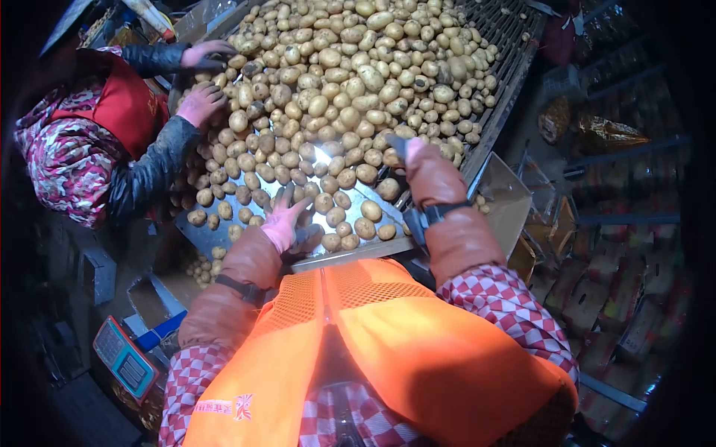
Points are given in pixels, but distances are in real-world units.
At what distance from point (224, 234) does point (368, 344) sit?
0.525m

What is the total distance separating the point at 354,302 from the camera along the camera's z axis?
0.826 ft

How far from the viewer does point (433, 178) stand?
0.377m

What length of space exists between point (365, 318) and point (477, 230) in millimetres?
222

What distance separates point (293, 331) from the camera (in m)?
0.223

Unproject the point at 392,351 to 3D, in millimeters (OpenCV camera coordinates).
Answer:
(36, 115, 168)

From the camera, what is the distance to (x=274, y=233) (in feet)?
1.443

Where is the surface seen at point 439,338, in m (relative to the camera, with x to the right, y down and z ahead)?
(0.079, 0.108, 0.171)

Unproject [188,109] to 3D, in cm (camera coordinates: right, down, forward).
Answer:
(-37.5, -24.6, 38.9)

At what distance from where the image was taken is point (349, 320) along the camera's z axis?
0.711 feet

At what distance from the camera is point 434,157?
1.267ft

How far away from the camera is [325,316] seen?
0.231 meters

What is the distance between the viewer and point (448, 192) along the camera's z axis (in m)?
0.364

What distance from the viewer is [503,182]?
0.641 m

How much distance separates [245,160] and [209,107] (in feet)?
0.562

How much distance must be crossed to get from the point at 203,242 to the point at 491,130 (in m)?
0.896
